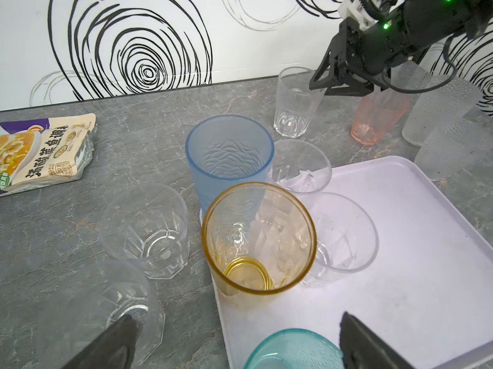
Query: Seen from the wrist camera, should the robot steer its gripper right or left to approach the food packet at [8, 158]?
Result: Left
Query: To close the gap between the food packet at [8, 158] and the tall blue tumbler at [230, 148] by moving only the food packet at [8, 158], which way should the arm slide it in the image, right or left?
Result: Right
